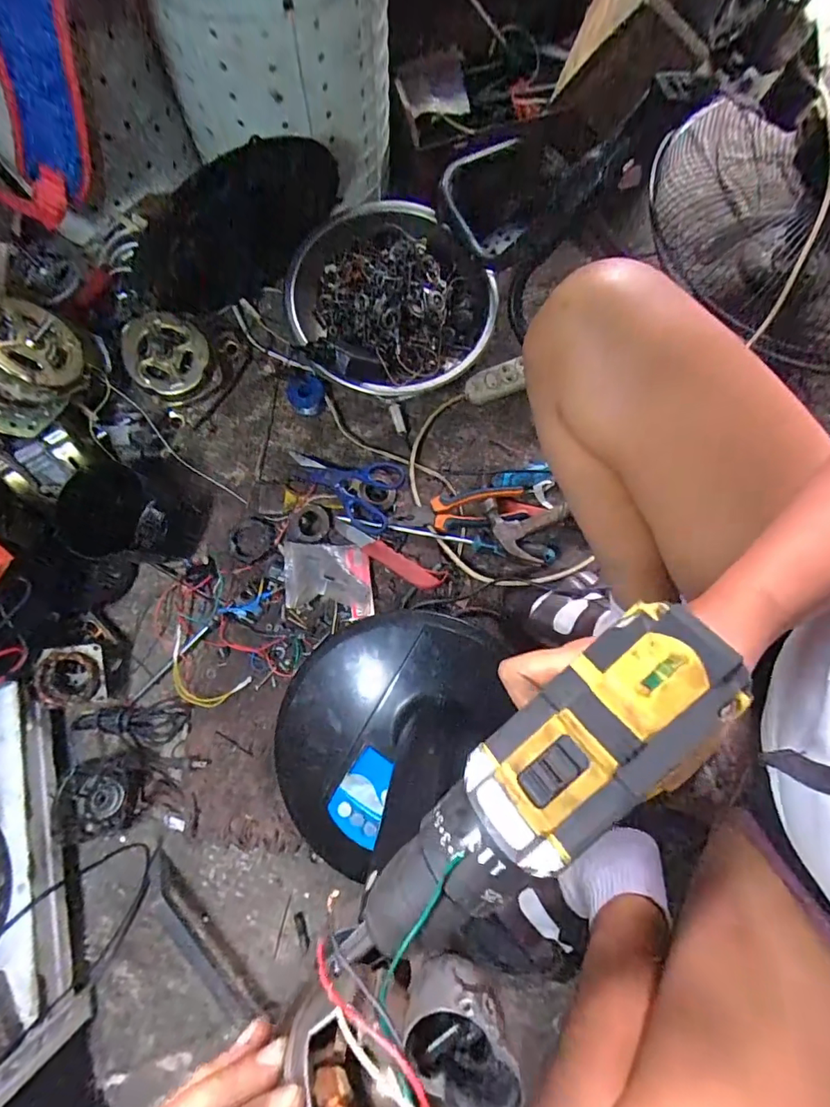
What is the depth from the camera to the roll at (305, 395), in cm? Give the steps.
Edges: (306, 372), (306, 417)
Actual size parallel to the image plane ~ 6.9 cm
Size in the image = 417 - 372 = 45 px
Focal length ~ 500 px
Depth = focal length * actual size / size in the image = 500 * 6.9 / 45 = 76.7 cm
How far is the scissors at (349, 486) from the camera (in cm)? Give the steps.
Edges: (293, 460), (405, 473)
Actual size parallel to the image plane ~ 16.2 cm
Size in the image = sqrt((405 - 293)**2 + (473 - 460)**2) = 113 px
Depth = focal length * actual size / size in the image = 500 * 16.2 / 113 = 71.7 cm
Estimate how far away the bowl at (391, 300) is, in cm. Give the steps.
Edges: (284, 300), (499, 300)
Actual size parallel to the image plane ~ 32.1 cm
Size in the image = 499 - 284 = 215 px
Depth = focal length * actual size / size in the image = 500 * 32.1 / 215 = 74.7 cm
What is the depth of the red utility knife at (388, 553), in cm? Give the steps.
Edges: (334, 523), (440, 585)
Actual size parallel to the image plane ~ 17.0 cm
Size in the image = sqrt((440 - 334)**2 + (585 - 523)**2) = 123 px
Depth = focal length * actual size / size in the image = 500 * 17.0 / 123 = 69.1 cm
